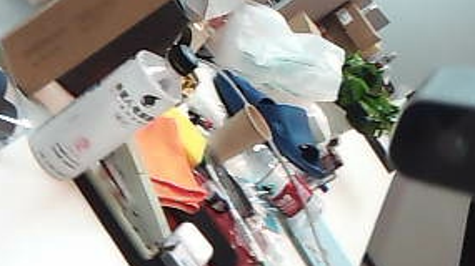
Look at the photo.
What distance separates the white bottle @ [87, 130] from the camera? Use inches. Approximately 30.2 inches
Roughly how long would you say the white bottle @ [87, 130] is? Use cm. Approximately 19.4 centimetres
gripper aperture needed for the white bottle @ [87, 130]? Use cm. Approximately 5.9 centimetres
